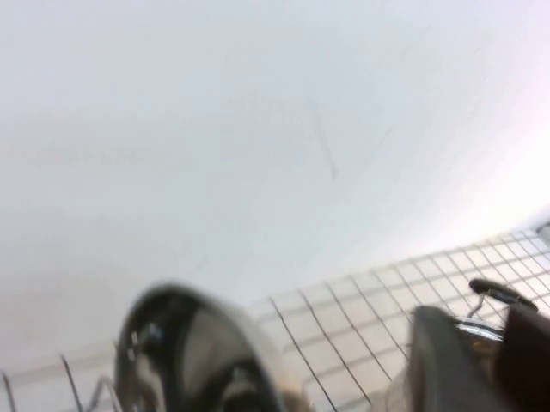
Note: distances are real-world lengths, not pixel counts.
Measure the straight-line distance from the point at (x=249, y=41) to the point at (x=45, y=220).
18.4 cm

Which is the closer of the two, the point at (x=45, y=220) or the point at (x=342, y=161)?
The point at (x=45, y=220)

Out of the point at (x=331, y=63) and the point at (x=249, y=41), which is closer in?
The point at (x=249, y=41)

